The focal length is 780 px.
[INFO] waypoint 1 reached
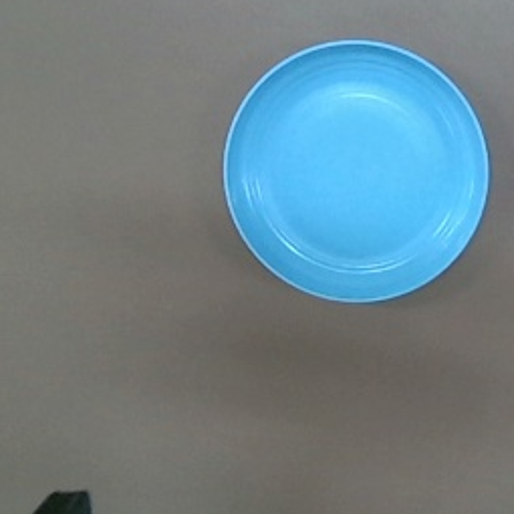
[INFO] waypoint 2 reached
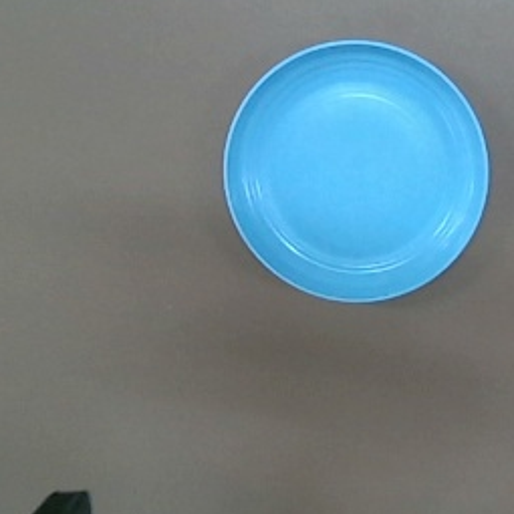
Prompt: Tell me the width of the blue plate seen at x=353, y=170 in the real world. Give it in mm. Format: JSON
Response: {"value_mm": 199}

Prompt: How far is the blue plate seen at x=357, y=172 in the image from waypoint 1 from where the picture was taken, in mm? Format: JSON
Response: {"value_mm": 600}

